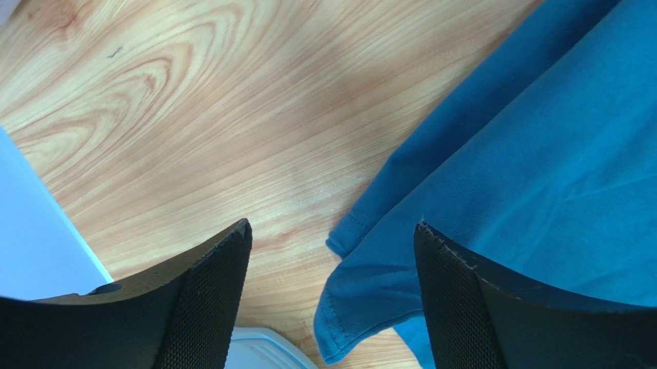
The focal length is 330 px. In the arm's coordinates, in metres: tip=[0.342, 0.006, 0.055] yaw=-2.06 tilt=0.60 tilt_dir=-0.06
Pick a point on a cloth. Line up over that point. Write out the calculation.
Cloth: pixel (523, 168)
Spot straight below the gripper: (354, 195)
Error right in the image ~ 0.075 m
Error up in the image ~ 0.032 m
Image right, in the arm's axes = (cos(yaw), sin(yaw)) = (cos(-2.06), sin(-2.06)) = (-0.470, -0.883)
Image up, in the arm's axes = (-sin(yaw), cos(yaw)) = (0.883, -0.470)
Move = error right * image right + error up * image up = 0.075 * (-0.470, -0.883) + 0.032 * (0.883, -0.470) = (-0.007, -0.081) m
New position = tip + move = (0.342, 0.006) + (-0.007, -0.081) = (0.335, -0.075) m
Distance to move = sqrt((-0.007)**2 + (-0.081)**2) = 0.081 m
Lined up to begin with (within 0.02 m)? 0.081 >= 0.02, so no
